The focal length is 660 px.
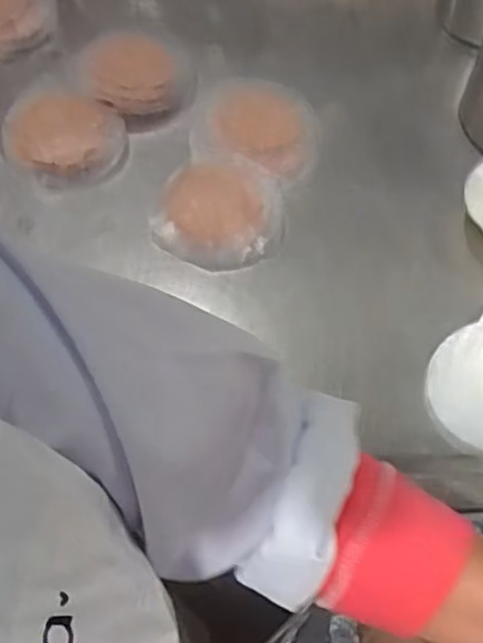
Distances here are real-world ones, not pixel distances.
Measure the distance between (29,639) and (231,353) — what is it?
0.507 ft

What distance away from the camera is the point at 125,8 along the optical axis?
2.639 feet

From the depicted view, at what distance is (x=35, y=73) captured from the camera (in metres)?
0.74

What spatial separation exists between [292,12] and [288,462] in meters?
0.71

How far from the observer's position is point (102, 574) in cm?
27.1

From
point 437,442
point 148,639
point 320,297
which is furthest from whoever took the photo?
point 320,297

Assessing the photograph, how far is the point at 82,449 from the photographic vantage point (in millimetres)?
282

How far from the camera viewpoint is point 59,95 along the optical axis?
27.94 inches

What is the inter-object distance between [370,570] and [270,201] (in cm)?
40.4

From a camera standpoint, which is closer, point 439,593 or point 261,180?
point 439,593

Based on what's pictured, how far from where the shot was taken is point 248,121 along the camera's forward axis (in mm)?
691

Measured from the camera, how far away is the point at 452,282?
0.62 meters

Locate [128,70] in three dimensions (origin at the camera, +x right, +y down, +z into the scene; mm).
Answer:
(-120, -265, 711)

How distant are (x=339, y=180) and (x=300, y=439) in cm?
40.8

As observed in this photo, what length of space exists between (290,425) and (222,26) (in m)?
0.63

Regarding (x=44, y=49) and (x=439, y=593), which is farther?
(x=44, y=49)

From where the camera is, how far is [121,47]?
731 mm

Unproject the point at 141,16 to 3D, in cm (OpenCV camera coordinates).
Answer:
(-11.8, -36.0, 79.2)

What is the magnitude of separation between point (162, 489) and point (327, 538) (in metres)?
0.08

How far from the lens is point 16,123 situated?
0.68 metres

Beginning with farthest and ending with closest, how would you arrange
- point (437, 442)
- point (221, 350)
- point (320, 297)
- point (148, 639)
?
point (320, 297)
point (437, 442)
point (221, 350)
point (148, 639)

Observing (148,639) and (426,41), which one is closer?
(148,639)

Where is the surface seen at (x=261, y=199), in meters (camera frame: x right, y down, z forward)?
(0.019, -0.117, 0.635)
